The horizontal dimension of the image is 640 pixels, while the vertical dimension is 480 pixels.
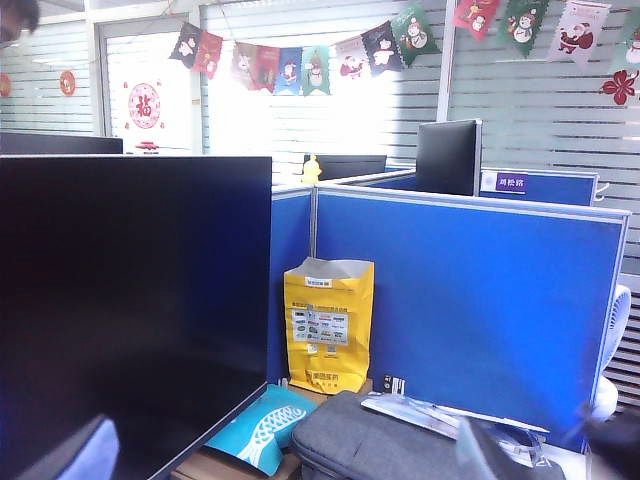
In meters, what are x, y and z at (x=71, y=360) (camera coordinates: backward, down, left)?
(-0.400, 0.105, 0.225)

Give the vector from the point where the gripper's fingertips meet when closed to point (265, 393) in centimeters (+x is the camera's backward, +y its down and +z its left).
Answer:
(-80.2, 26.2, 11.5)

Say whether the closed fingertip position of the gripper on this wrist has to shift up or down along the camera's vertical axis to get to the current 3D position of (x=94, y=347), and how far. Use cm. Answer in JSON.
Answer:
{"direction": "down", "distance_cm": 6.0}

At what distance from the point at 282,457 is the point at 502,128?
6.151 feet

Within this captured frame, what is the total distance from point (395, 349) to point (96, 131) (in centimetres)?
301.0

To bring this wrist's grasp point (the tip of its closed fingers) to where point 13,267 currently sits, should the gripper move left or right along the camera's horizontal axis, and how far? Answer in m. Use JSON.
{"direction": "left", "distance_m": 0.230}

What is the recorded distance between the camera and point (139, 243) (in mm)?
449

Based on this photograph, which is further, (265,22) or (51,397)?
(265,22)

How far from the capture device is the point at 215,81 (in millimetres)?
2738

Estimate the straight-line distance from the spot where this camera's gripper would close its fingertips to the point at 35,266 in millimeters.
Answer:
347

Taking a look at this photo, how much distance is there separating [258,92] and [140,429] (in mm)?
2398

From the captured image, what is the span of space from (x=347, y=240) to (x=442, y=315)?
10.01 inches

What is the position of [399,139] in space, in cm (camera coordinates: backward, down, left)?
(-232.8, -52.2, -36.4)

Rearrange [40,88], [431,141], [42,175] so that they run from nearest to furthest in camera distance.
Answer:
[42,175]
[431,141]
[40,88]

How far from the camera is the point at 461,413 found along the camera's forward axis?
0.912 metres

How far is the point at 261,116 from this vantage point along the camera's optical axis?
103.92 inches

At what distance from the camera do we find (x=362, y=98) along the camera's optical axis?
93.25 inches

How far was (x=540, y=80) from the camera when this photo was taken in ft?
6.723

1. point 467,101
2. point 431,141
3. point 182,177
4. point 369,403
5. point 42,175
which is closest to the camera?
point 42,175

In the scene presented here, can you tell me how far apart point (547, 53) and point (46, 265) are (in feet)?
7.255

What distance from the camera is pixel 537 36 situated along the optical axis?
2.027m

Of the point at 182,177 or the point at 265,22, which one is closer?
the point at 182,177

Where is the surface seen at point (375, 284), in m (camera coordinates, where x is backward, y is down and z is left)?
(-0.974, 0.093, -0.101)

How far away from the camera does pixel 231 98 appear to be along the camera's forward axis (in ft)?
8.880

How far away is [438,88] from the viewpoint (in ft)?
7.260

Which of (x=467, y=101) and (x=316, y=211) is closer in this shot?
(x=316, y=211)

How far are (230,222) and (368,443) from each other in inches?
16.31
